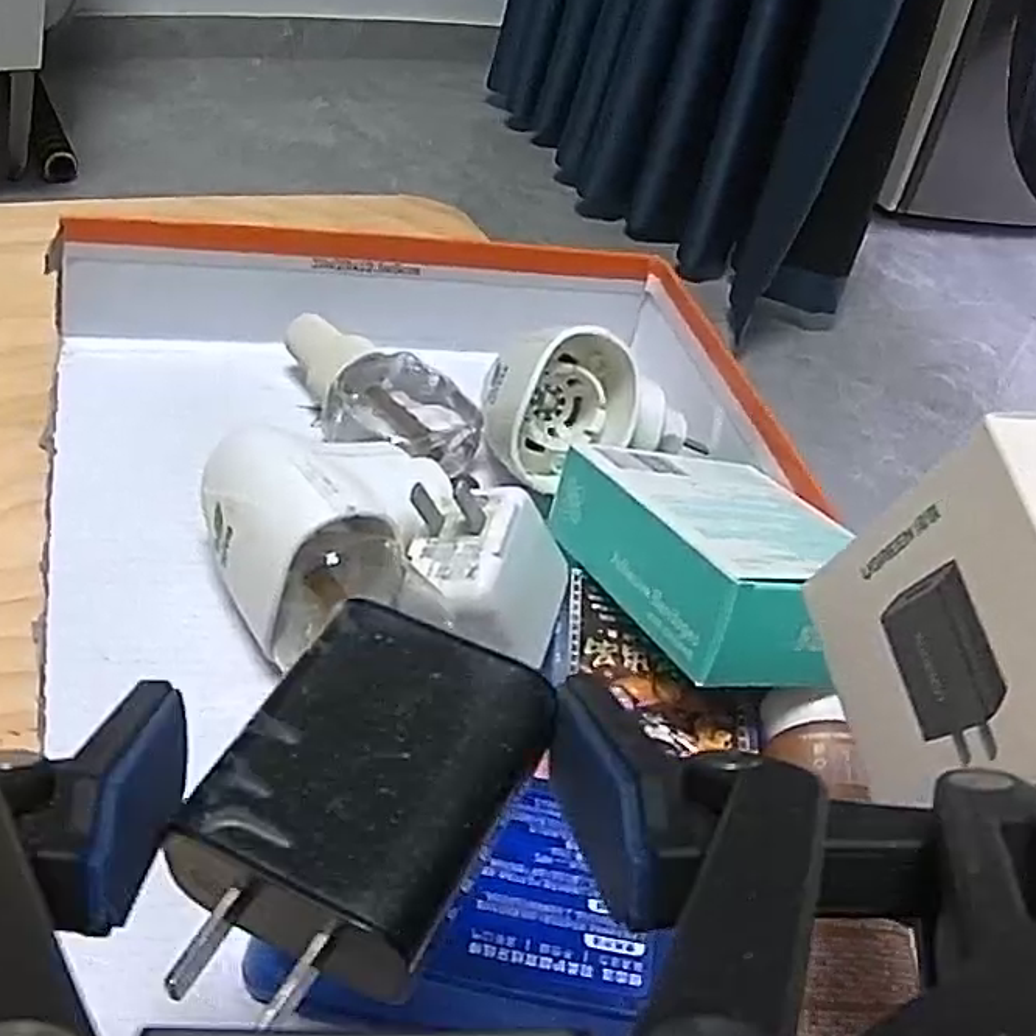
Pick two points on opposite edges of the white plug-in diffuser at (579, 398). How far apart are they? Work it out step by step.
True size ≈ 5.2 cm
Edge pixels: (486, 434), (643, 375)
Apparent size = sqrt((643 - 486)^2 + (434 - 375)^2) = 168 px
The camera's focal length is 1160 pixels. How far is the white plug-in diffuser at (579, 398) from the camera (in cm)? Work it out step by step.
Distance = focal length * true size / apparent size = 1160 * 5.2 / 168 = 35.9 cm
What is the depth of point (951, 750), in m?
0.17
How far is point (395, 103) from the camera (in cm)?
165.1
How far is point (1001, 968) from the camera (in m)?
0.06
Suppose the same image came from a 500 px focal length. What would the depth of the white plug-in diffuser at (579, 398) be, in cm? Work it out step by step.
Distance = focal length * true size / apparent size = 500 * 5.2 / 168 = 15.5 cm
